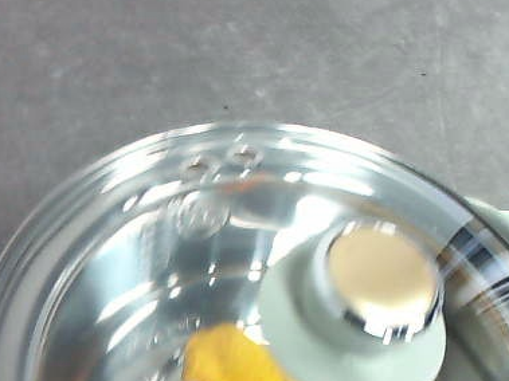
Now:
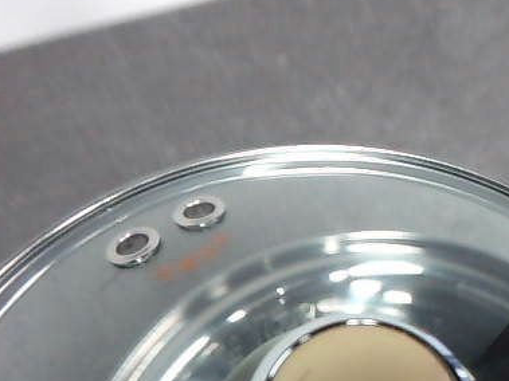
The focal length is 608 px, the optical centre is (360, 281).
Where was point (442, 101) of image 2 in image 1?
[332, 58]
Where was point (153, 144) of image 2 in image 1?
[20, 38]
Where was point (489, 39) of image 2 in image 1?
[376, 12]
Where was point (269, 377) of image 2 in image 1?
moved
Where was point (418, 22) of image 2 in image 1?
out of view
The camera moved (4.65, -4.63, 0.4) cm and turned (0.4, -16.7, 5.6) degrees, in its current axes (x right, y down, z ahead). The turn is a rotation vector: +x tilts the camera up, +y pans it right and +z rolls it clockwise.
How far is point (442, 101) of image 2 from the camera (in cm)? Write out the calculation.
Same point in image 1: (332, 58)
Lens distortion: small
With the camera's turn undone = (332, 58) rotated by (-0.4, 16.7, -5.6) degrees = (489, 53)
Disparity in y = 53 - 101 = -48 px
Pixels from centre = 53 - 281 = -228 px
Depth = (focal length · move down - pixels from centre · move ahead) / disparity = (608 · (-4.63) - (-228) · 0.4) / (-48) = (-2815.04 - (-91.2)) / (-48) = -2723.84 / (-48) = 56.7 cm
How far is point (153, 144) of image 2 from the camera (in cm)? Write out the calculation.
Same point in image 1: (20, 38)
Lens distortion: small
With the camera's turn undone = (20, 38) rotated by (-0.4, 16.7, -5.6) degrees = (207, 92)
Disparity in x = 207 - 153 = 54 px
Pixels from centre = 207 - 360 = -153 px
Depth = (focal length · move right - pixels from centre · move ahead) / disparity = (608 · 4.65 - (-153) · 0.4) / 54 = (2827.2 - (-61.2)) / 54 = 2888.4 / 54 = 53.5 cm
